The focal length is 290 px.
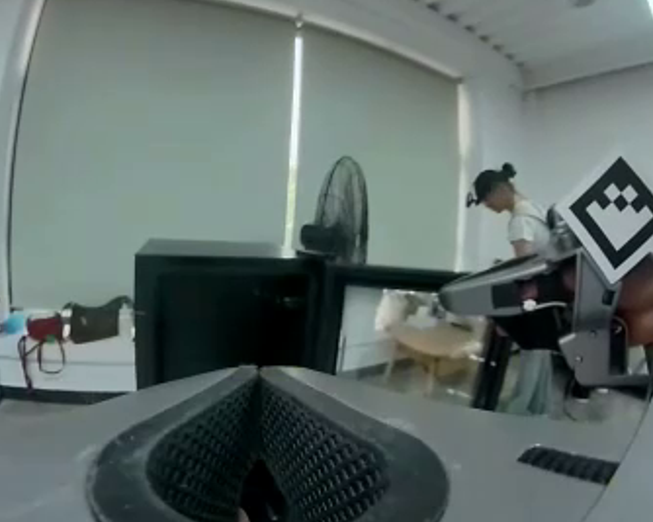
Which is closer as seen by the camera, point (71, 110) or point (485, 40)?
point (71, 110)

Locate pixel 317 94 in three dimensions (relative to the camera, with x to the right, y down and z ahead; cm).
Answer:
(-2.0, -114.6, 187.3)

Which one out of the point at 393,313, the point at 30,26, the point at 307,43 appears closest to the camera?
the point at 393,313

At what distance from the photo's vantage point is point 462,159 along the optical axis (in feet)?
8.85

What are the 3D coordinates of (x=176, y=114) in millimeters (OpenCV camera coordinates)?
(-849, -862, 1438)

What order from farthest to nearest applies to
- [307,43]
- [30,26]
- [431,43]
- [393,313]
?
1. [431,43]
2. [307,43]
3. [30,26]
4. [393,313]

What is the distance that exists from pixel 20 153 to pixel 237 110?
1.35 metres

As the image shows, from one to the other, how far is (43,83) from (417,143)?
2734 millimetres

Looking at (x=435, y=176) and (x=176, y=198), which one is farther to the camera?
(x=435, y=176)

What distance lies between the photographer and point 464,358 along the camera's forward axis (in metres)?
0.61

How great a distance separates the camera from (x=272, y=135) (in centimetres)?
176.2

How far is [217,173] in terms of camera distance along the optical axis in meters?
1.63

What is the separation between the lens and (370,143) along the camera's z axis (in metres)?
2.15

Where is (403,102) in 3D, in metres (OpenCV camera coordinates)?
(0.683, -1.272, 2.265)

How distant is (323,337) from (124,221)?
4.675 feet

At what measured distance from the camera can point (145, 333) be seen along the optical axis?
46.6 cm

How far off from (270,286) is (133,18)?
187.8 cm

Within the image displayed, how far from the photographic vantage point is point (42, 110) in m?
1.02

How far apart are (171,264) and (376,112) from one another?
213.4 centimetres

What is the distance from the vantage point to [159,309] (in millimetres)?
484

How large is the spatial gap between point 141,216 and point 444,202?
2.45 metres

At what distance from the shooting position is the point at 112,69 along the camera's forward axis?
1185mm

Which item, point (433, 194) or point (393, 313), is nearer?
point (393, 313)
